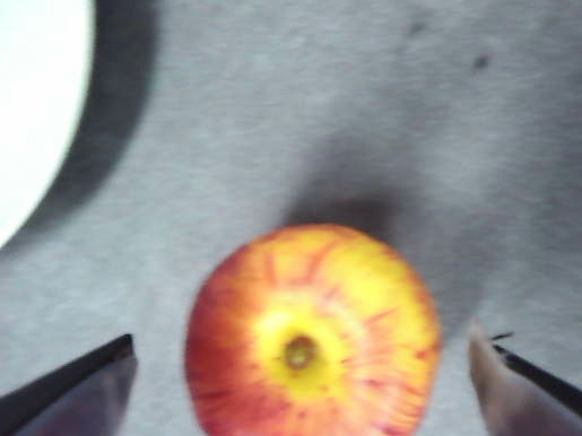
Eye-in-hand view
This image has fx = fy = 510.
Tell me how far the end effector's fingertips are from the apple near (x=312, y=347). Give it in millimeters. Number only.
7
